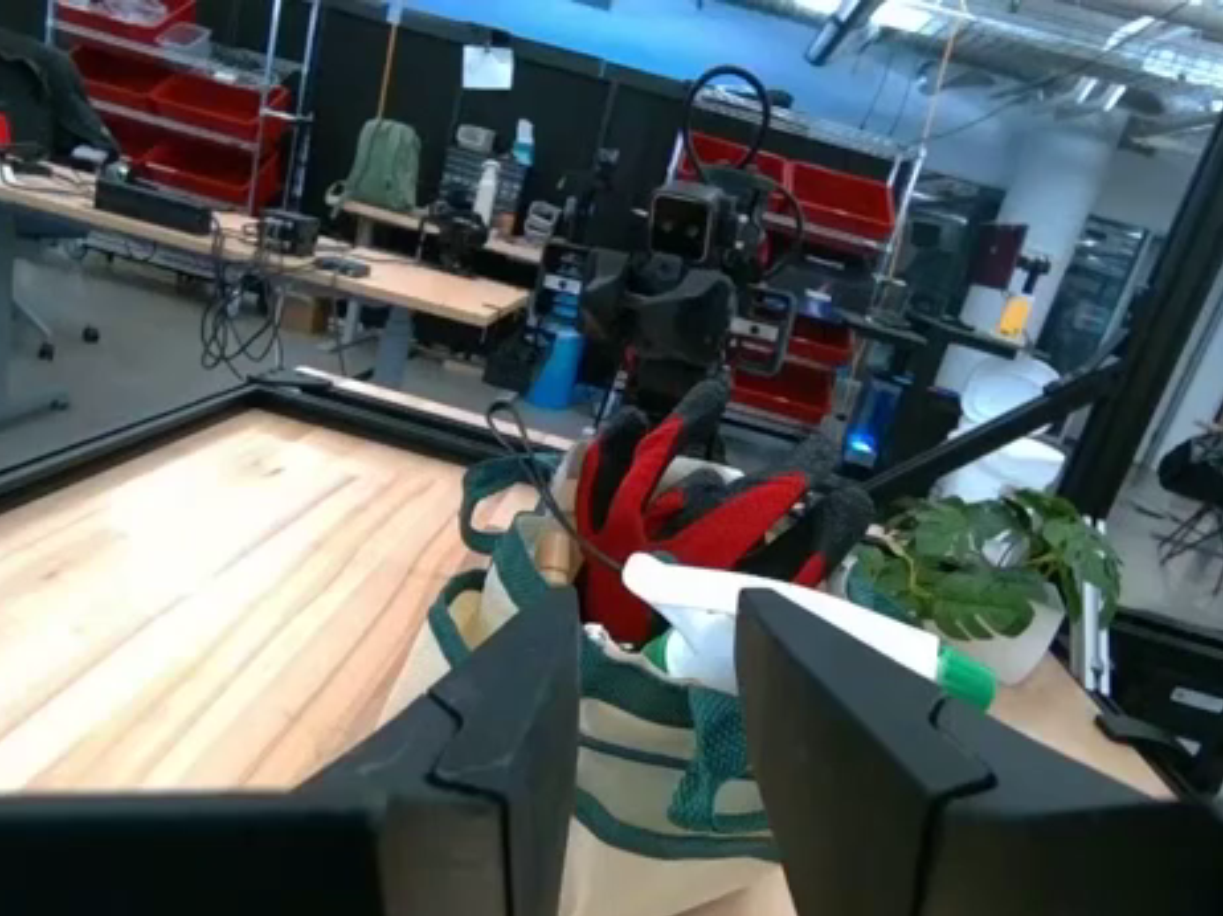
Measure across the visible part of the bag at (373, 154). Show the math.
Real span ≈ 41.6 cm
Edge pixels: (373, 120), (373, 205)
Span in pixels = 205 - 120 = 85 px
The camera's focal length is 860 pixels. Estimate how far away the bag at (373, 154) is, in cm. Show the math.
Distance from the camera = focal length × real span / span in pixels = 860 × 41.6 / 85 = 420.9 cm
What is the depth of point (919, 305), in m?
4.08
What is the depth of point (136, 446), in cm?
61.0
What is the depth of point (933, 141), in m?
4.50
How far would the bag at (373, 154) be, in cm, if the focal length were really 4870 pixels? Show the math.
Distance from the camera = focal length × real span / span in pixels = 4870 × 41.6 / 85 = 2383.4 cm
